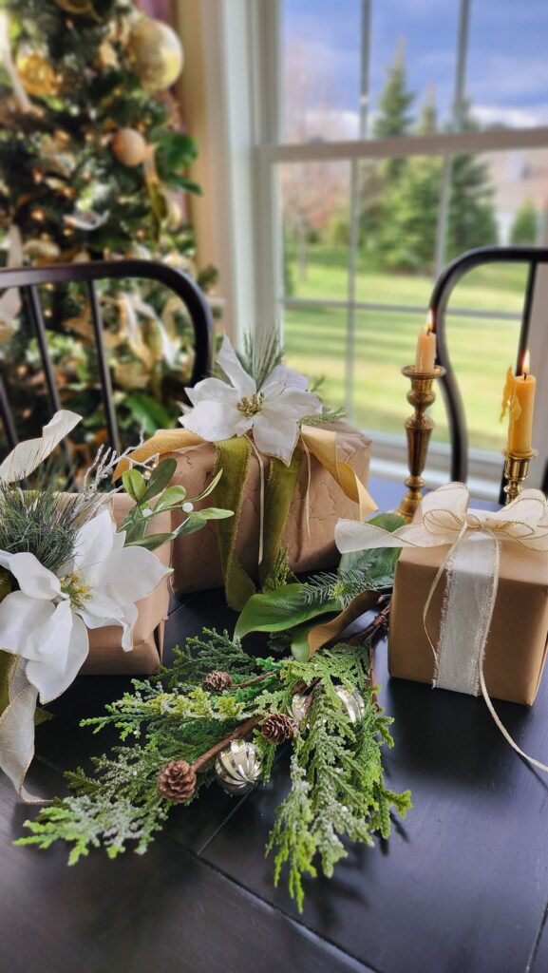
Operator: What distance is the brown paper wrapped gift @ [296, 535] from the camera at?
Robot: 86.4 cm.
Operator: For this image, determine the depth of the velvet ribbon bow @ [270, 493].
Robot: 82.0 cm.
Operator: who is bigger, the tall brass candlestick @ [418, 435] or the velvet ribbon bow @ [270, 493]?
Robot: The velvet ribbon bow.
